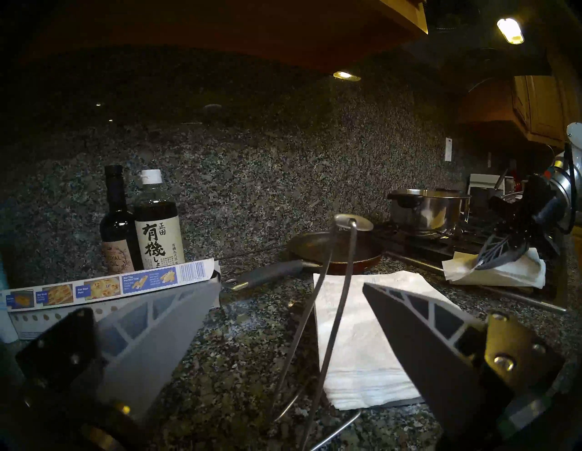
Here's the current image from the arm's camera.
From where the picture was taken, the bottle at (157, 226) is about 32 cm away.
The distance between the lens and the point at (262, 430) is 15 cm.
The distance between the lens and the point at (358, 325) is 21 cm.
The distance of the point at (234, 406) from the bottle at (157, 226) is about 26 cm.
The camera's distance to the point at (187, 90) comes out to 40 cm.
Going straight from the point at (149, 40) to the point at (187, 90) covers 12 cm.
